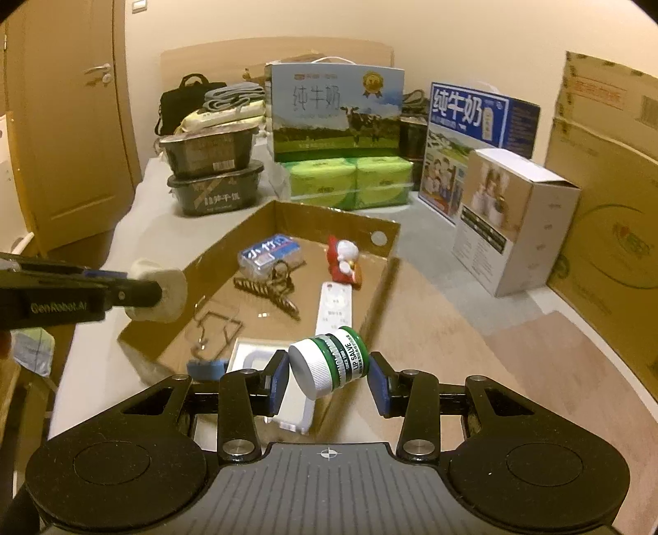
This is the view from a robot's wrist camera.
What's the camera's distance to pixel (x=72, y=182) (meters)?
1.262 m
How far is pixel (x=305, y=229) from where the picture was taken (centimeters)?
49.1 cm
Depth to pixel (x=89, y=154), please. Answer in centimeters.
122.3 cm
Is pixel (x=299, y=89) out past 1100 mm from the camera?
no
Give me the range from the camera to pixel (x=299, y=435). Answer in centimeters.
19.3 cm
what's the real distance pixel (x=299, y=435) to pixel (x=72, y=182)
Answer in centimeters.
195.6 cm
